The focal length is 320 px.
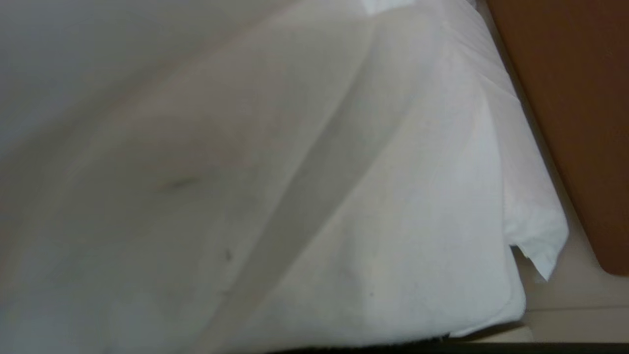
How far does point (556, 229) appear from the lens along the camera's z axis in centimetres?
68.6

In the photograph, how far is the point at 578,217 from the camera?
75.6cm

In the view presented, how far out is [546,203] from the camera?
2.184ft

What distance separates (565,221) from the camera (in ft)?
2.330

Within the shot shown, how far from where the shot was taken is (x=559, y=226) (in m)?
0.693

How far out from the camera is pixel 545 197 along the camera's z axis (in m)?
0.665

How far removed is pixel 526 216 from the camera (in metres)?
0.607

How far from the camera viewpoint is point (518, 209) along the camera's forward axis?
587mm

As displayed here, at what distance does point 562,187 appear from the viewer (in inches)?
30.32
